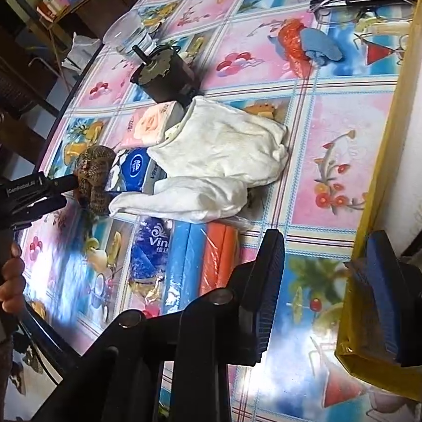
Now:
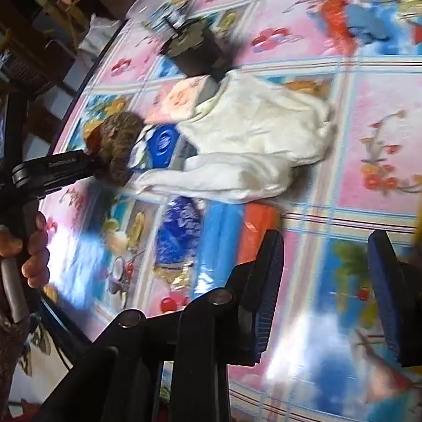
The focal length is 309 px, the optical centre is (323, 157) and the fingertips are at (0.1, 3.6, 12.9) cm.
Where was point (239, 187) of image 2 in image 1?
[198, 208]
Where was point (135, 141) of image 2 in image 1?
[110, 166]
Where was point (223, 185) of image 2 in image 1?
[185, 207]
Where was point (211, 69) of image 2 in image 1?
[178, 95]
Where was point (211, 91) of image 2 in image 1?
[178, 117]
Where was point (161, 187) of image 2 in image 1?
[132, 209]
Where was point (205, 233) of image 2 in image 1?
[173, 251]
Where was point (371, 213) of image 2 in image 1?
[322, 229]
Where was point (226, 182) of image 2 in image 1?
[187, 204]
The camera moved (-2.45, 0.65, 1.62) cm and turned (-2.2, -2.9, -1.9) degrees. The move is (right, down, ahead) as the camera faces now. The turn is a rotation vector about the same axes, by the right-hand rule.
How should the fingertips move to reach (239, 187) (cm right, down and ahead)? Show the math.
Match in image 1: (198, 208)
Lens distortion: too large to triangulate
Depth: about 18.7 cm
Right of the camera = (x - centre x) * depth / focal length = (239 - 323) * 18.7 / 309 = -5.1 cm
Down from the camera = (y - centre y) * depth / focal length = (187 - 157) * 18.7 / 309 = 1.8 cm
Offset = (right, down, depth) - fingertips = (-5.1, 1.8, 18.7) - (0.1, 3.6, 12.9) = (-5.2, -1.8, 5.8) cm
Would closing now pinch that exact spot? no
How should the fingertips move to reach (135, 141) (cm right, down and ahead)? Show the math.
Match in image 1: (110, 166)
Lens distortion: too large to triangulate
Depth: about 29.0 cm
Right of the camera: about -20.3 cm
Down from the camera: about -1.7 cm
Offset = (right, down, depth) - fingertips = (-20.3, -1.7, 29.0) - (0.1, 3.6, 12.9) = (-20.4, -5.3, 16.1) cm
Would closing now pinch that exact spot? no
